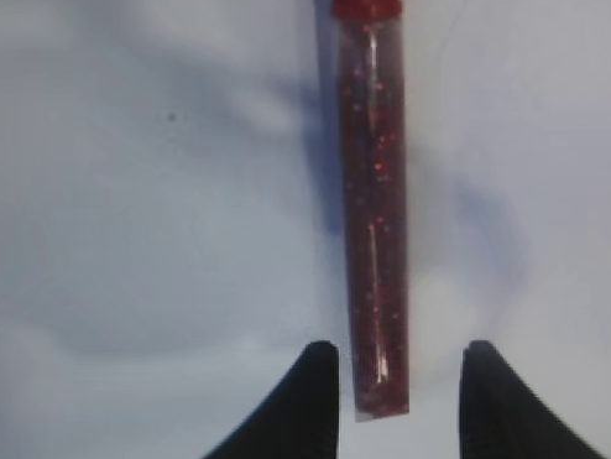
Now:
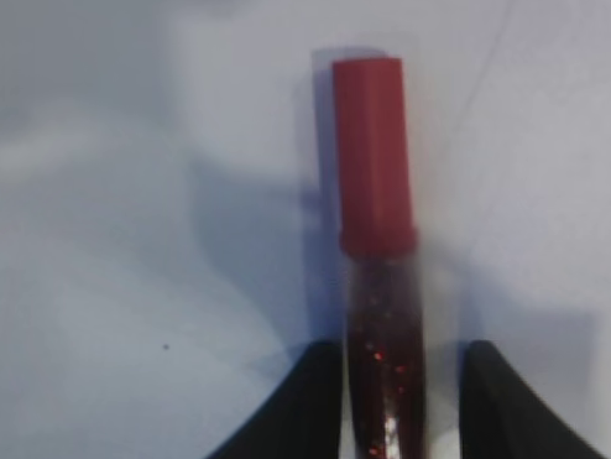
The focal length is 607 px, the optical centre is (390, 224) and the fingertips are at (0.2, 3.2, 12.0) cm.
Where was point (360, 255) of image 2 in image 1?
[351, 20]
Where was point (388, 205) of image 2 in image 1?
out of view
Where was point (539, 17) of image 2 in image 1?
out of view
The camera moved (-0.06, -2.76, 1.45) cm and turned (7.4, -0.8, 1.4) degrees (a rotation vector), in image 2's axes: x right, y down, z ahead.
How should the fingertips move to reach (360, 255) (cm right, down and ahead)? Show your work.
In image 1: (351, 20)
Lens distortion: small
Without the rotation = (351, 20) rotated by (-7.4, 0.8, -1.4) degrees = (357, 105)
Disparity in y = 105 - 255 = -150 px
Pixels from centre = 105 - 224 = -119 px
Depth = (focal length * move down - pixels from centre * move ahead) / disparity = (607 * (-2.76) - (-119) * 1.45) / (-150) = (-1675.32 - (-172.55)) / (-150) = -1502.77 / (-150) = 10.0 cm
Right of the camera = (x - centre x) * depth / focal length = (360 - 390) * 10.0 / 607 = -0.5 cm
Down from the camera = (y - centre y) * depth / focal length = (255 - 224) * 10.0 / 607 = 0.5 cm
From the fingertips = (right, down, depth) - fingertips = (-0.5, 0.5, 10.0) - (0.2, 3.2, 12.0) = (-0.7, -2.7, -2.0) cm
Between the fingers? no
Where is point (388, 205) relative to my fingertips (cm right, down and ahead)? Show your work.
In image 1: out of view, so can't triangulate
Depth ≈ 10.2 cm
Right of the camera = (x - centre x) * depth / focal length = (388 - 390) * 10.2 / 607 = 0.0 cm
Down from the camera = (y - centre y) * depth / focal length = (205 - 224) * 10.2 / 607 = -0.3 cm
From the fingertips = (right, down, depth) - fingertips = (0.0, -0.3, 10.2) - (0.2, 3.2, 12.0) = (-0.2, -3.5, -1.8) cm
Between the fingers? no
